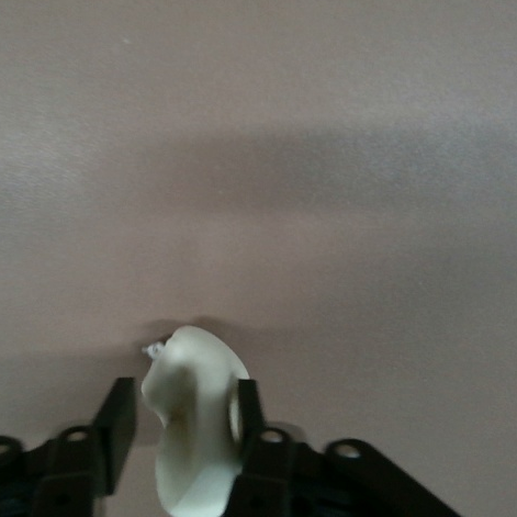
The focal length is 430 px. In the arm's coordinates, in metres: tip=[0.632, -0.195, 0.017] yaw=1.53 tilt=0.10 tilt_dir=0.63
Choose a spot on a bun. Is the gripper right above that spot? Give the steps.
Bun: pixel (194, 413)
Spot straight below the gripper: (184, 419)
Gap right in the picture ≈ 0.004 m
Gap up in the picture ≈ 0.011 m
Picture right, in the arm's axes = (cos(yaw), sin(yaw)) = (cos(1.53), sin(1.53)) = (0.041, 0.999)
Picture up, in the arm's axes = (-sin(yaw), cos(yaw)) = (-0.999, 0.041)
Move = gap right × picture right + gap up × picture up = 0.004 × (0.041, 0.999) + 0.011 × (-0.999, 0.041) = (-0.011, 0.004) m
Target = tip + move = (0.632, -0.195) + (-0.011, 0.004) = (0.621, -0.191) m
Length of the move = √((-0.011)² + 0.004²) = 0.012 m
Lined up (within 0.02 m)? 0.012 < 0.02, so yes
